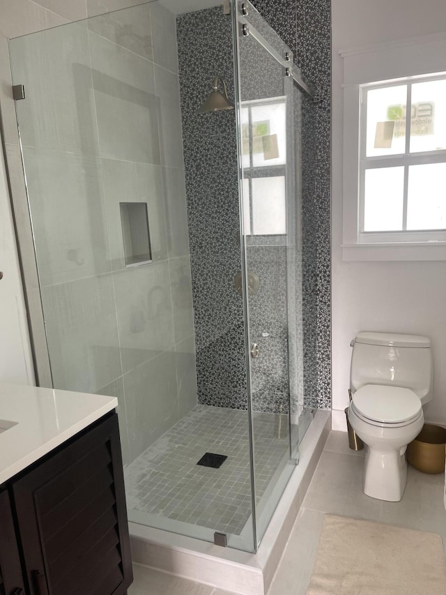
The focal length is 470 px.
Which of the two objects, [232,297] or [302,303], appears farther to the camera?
[302,303]

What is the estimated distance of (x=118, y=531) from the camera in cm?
149

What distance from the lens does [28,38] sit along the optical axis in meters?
1.75

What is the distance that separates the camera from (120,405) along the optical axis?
2068mm

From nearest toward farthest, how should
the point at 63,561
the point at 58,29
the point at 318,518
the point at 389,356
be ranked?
the point at 63,561, the point at 58,29, the point at 318,518, the point at 389,356

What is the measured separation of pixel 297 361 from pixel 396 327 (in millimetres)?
682

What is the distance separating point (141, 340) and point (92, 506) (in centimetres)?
85

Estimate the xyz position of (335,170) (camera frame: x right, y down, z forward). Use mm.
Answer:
(667, -752, 2760)

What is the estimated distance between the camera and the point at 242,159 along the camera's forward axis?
1674mm

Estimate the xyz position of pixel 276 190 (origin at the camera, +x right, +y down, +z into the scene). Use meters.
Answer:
(0.24, -0.48, 2.08)

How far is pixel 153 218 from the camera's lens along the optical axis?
1.97 metres

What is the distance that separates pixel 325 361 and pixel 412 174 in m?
1.24

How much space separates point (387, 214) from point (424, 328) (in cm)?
71

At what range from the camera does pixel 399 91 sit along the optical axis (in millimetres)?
2641

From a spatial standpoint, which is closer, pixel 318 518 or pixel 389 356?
pixel 318 518

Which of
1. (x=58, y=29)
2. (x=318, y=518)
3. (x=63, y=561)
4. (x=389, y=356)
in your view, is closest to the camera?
(x=63, y=561)

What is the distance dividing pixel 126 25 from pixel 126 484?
189 centimetres

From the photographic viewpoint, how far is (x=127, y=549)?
5.08ft

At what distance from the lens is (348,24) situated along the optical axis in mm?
2594

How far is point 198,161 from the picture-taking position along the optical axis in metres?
1.83

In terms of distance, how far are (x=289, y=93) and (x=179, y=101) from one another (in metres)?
0.68

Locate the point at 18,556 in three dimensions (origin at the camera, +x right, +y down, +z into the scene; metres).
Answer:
(-0.49, 0.63, 1.13)
